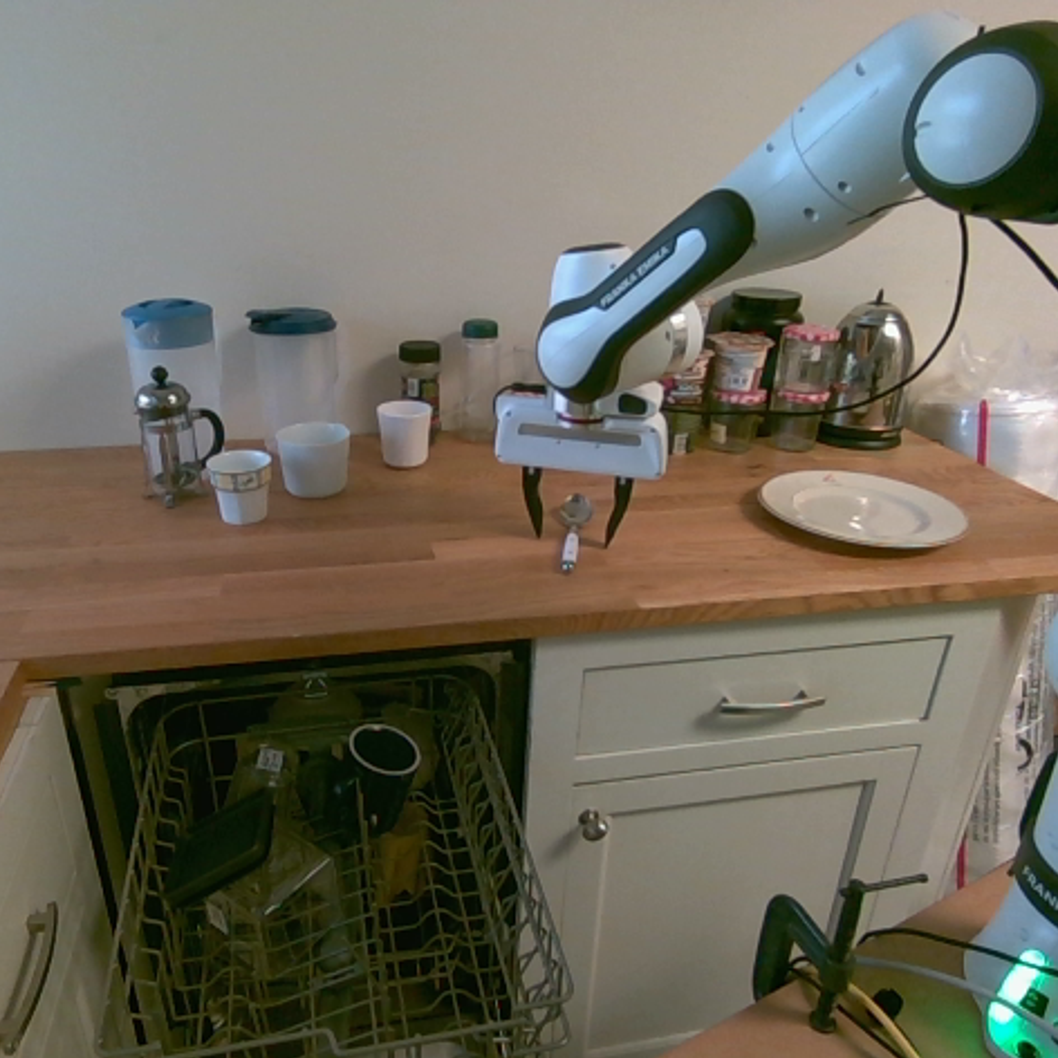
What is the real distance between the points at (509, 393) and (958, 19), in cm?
54.7
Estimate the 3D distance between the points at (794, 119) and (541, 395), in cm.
41.5
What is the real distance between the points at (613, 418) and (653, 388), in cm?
5.7
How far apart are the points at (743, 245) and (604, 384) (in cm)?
17.8
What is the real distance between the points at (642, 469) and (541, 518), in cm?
14.2
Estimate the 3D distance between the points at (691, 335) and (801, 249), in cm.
17.6
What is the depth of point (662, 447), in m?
0.994
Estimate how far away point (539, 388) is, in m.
1.030
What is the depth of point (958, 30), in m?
0.591
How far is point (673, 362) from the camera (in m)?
0.883
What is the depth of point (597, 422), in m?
1.005
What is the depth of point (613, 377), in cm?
83.9
